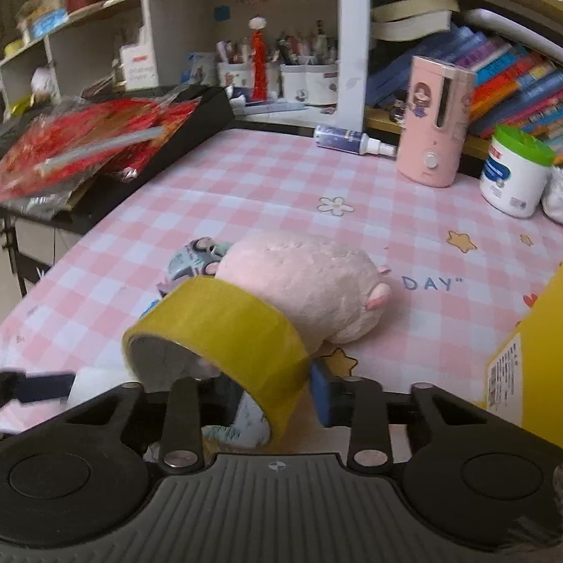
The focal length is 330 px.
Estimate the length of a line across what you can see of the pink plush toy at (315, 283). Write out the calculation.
Physical size ≈ 9.4 cm
Opposite edges: (253, 233), (371, 329)
Size in the image = sqrt((371 - 253)^2 + (329 - 233)^2) = 152 px
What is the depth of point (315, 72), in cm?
52.8
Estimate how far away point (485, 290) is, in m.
0.250
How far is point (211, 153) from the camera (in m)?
0.438
